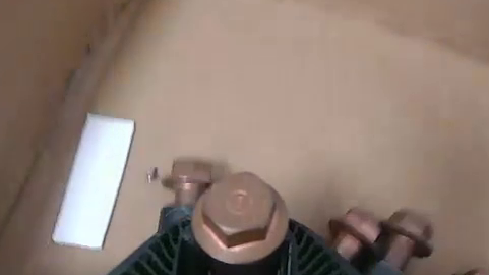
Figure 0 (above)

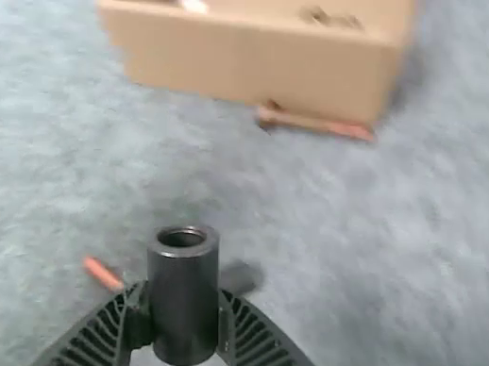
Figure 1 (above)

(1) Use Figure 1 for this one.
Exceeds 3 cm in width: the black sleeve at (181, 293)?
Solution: no
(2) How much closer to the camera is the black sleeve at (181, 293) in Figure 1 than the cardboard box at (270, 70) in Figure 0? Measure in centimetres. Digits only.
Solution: 10.9
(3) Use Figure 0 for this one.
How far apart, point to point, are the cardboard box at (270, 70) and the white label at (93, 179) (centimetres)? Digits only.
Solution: 8.9
